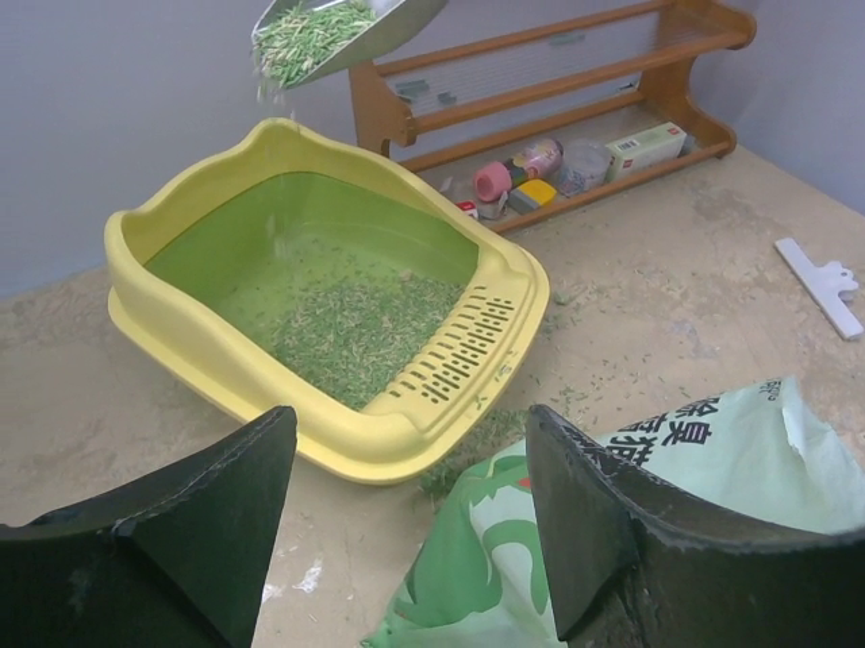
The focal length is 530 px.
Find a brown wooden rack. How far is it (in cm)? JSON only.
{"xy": [668, 33], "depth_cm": 68.1}
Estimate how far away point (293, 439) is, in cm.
14.3
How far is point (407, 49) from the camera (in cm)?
61.8
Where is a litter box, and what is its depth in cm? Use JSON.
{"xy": [275, 223], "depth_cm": 61.2}
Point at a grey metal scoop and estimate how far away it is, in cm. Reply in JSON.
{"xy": [400, 19], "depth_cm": 28.7}
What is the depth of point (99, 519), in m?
0.070
